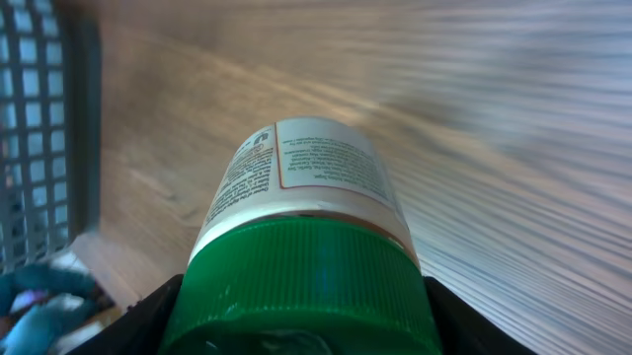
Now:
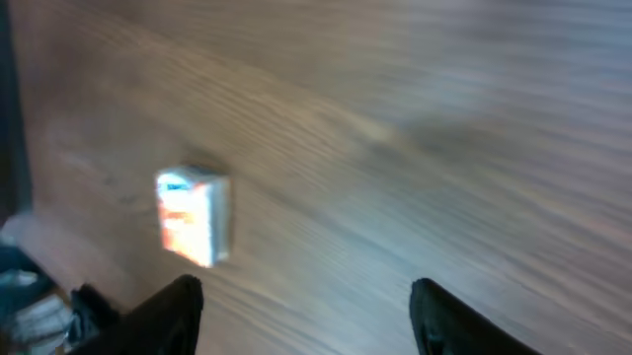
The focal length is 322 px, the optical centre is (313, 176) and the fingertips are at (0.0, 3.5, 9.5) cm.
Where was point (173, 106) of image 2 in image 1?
[242, 124]
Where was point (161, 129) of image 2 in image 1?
[230, 147]
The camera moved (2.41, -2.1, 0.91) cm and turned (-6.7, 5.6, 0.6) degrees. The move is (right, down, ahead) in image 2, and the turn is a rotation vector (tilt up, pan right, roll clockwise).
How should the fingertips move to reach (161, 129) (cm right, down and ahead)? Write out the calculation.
Same point in image 1: (230, 147)
Lens distortion: small
Corrected for the turn = (230, 147) rotated by (6.7, -5.6, -0.6) degrees = (193, 108)
Disparity in x = 193 - 161 = 32 px
Pixels from centre = 193 - 313 = -120 px
Depth = (focal length · move right - pixels from centre · move ahead) / disparity = (322 · 2.41 - (-120) · 0.91) / 32 = (776.02 - (-109.2)) / 32 = 885.22 / 32 = 27.7 cm
Right of the camera = (x - centre x) · depth / focal length = (161 - 313) · 27.7 / 322 = -13.1 cm
Down from the camera = (y - centre y) · depth / focal length = (129 - 176) · 27.7 / 322 = -4.0 cm
Offset = (right, down, depth) - fingertips = (-13.1, -4.0, 27.7) - (0.0, 3.5, 9.5) = (-13.1, -7.5, 18.2) cm
Between the fingers? no
